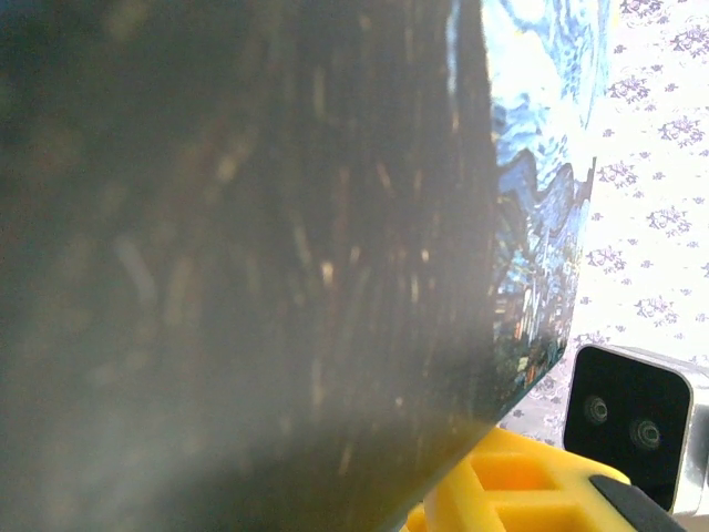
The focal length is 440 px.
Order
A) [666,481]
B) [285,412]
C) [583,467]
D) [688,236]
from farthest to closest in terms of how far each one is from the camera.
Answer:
[688,236], [666,481], [583,467], [285,412]

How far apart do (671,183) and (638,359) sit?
530 mm

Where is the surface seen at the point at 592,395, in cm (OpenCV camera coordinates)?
(7.3, 3.9, 13.1)

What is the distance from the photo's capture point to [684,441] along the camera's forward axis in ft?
0.349

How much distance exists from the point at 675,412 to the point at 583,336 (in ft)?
1.603

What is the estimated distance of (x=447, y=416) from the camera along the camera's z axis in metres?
0.064

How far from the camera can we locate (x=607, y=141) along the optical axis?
0.565 m

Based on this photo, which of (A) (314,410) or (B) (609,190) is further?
(B) (609,190)

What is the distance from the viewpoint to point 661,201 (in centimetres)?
52.9

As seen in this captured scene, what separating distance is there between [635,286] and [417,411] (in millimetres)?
578

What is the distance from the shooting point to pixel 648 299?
519 mm

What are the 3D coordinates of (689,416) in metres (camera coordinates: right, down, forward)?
(0.083, 0.037, 0.105)

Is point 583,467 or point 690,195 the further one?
point 690,195

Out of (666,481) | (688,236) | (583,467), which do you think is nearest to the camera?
(583,467)

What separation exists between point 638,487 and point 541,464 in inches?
2.98

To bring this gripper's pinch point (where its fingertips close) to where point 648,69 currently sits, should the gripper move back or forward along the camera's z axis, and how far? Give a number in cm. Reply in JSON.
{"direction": "forward", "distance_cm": 46.3}

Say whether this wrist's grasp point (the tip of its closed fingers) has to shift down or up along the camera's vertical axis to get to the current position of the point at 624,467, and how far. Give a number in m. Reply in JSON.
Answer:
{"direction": "down", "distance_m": 0.022}

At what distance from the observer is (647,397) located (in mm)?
115

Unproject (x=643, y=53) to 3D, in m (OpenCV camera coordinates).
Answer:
(0.381, -0.277, 0.562)

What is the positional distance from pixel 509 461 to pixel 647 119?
633 millimetres

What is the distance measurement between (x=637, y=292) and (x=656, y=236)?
0.072 metres

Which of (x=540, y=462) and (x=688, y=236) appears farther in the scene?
(x=688, y=236)

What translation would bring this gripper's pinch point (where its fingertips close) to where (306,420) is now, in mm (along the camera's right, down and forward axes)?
(-7, -19, -49)

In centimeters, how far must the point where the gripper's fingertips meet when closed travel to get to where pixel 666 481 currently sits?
8.3

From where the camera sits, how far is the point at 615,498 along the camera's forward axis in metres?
0.057

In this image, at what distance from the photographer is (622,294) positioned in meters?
0.532

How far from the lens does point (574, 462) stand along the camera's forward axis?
0.065m
